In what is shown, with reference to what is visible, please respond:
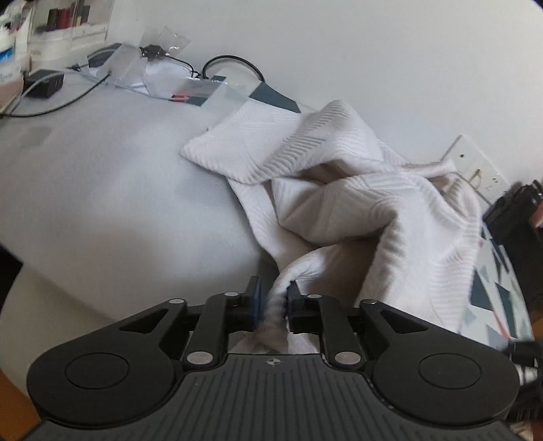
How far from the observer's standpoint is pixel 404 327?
75 mm

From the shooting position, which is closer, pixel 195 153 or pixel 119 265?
pixel 119 265

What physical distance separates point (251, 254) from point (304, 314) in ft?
0.403

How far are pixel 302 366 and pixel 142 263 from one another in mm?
155

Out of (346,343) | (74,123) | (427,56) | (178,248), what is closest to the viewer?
(346,343)

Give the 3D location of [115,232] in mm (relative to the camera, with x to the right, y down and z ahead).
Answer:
(-126, 7, 175)

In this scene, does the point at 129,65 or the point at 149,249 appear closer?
the point at 149,249

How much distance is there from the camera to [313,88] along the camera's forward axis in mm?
488

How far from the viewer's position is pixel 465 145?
1.611 feet

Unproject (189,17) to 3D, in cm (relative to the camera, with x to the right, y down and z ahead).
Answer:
(-18.0, -45.4, 39.1)

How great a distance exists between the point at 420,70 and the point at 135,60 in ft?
1.884

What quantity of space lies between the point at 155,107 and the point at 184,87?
4.10 inches

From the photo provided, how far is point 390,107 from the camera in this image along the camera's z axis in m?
0.484

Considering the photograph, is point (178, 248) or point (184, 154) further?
point (184, 154)

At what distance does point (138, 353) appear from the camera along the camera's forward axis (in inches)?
2.22

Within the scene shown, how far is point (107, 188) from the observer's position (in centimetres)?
19.6

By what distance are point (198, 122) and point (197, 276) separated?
0.236 meters

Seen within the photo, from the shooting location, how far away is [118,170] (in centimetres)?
21.6

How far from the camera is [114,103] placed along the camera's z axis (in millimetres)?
284

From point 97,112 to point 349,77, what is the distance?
47.9 cm

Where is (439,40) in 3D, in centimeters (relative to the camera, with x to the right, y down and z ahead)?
(36.1, -39.8, 34.1)

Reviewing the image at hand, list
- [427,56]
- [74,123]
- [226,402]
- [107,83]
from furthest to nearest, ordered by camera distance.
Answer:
[427,56] → [107,83] → [74,123] → [226,402]

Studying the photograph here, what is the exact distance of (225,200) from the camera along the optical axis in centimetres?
24.7
